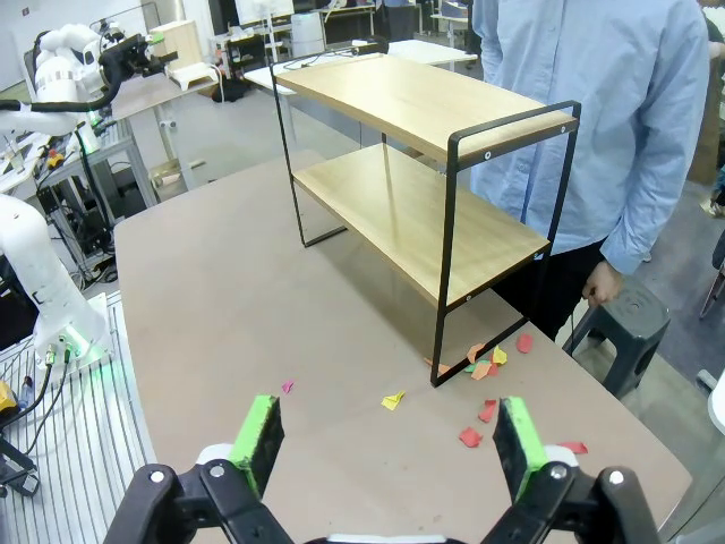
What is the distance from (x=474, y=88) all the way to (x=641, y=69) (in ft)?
0.836

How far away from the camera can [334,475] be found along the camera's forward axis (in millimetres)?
472

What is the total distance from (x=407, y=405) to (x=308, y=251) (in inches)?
15.08

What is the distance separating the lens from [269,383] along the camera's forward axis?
22.76 inches

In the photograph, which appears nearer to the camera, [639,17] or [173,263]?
[639,17]

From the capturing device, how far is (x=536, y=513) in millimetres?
80

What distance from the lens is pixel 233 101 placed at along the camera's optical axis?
449.6cm

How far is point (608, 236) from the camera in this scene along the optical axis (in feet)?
2.065

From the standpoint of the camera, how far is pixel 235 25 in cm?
481.4

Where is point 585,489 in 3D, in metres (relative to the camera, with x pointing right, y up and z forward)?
(0.059, -0.055, 0.087)

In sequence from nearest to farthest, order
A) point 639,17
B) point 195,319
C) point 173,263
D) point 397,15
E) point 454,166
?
point 454,166
point 639,17
point 195,319
point 173,263
point 397,15

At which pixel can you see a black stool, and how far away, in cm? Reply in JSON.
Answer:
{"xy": [629, 330], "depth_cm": 105.9}

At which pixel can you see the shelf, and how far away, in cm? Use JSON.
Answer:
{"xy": [425, 146], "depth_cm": 35.7}

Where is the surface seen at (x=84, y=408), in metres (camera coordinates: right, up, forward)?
(-0.593, -0.271, 0.702)

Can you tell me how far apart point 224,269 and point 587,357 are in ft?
4.583

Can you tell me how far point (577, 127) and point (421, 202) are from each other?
264 millimetres

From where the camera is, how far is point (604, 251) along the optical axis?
629mm

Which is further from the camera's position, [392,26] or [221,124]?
[392,26]

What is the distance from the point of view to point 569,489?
86mm
